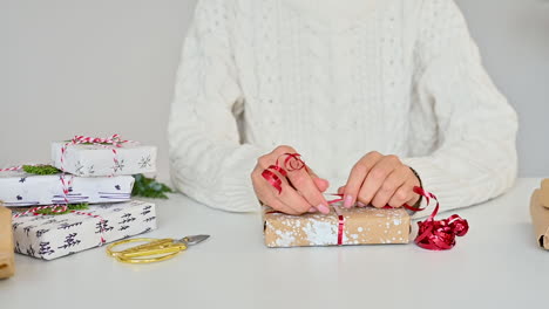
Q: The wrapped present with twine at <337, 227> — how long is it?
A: Approximately 0.170 m.
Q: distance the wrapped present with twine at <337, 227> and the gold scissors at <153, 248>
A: About 0.214 m, straight-line.
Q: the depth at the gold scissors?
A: That's 1.169 m.
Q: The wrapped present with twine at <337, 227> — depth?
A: Somewhere near 1.187 m.
